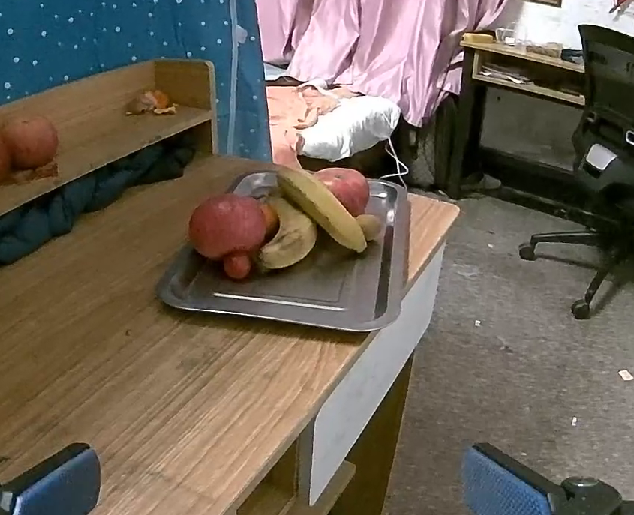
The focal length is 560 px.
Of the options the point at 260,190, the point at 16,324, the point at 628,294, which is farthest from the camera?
the point at 628,294

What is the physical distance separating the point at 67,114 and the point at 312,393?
19.90 inches

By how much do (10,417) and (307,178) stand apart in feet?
1.133

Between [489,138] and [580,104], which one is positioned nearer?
[580,104]

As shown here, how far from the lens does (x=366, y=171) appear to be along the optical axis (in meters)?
2.367

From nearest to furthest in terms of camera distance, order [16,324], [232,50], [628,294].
[16,324] → [232,50] → [628,294]

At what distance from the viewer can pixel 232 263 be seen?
0.499 meters

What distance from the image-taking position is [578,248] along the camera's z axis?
216.9cm

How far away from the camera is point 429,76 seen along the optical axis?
2307mm

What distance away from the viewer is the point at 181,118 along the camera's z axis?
734mm

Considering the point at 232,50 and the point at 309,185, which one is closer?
the point at 309,185

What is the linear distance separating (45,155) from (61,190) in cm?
4.6

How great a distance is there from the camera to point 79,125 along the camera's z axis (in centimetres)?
67.7

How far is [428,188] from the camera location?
2.538 metres

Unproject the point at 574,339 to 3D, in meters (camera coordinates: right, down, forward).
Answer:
(0.820, 0.242, 1.639)

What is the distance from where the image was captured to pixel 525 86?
2.154m

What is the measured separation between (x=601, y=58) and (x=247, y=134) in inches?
54.05

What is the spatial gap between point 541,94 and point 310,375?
6.948 ft

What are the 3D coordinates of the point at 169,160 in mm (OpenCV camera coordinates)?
(-191, -129, 714)

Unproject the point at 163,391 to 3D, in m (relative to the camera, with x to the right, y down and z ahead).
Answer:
(-0.108, 0.093, 0.376)

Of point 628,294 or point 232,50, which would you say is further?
point 628,294

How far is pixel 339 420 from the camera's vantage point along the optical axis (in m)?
0.464

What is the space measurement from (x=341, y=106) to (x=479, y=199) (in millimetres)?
802
